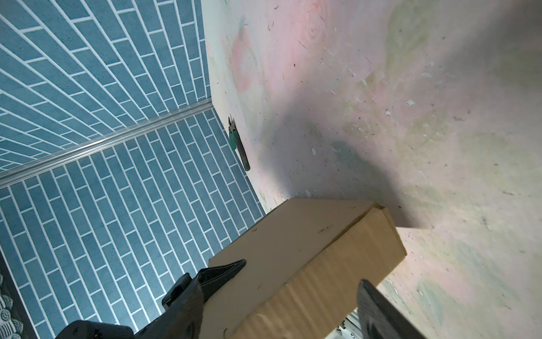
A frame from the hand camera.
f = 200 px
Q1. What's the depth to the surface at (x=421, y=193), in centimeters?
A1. 16.0 cm.

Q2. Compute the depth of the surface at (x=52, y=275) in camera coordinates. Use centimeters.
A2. 67.6 cm.

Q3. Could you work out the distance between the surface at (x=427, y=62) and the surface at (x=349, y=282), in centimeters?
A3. 16.0 cm.

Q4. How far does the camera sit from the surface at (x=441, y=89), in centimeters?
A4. 12.3 cm.

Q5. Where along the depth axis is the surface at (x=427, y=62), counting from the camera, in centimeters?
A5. 12.4 cm.

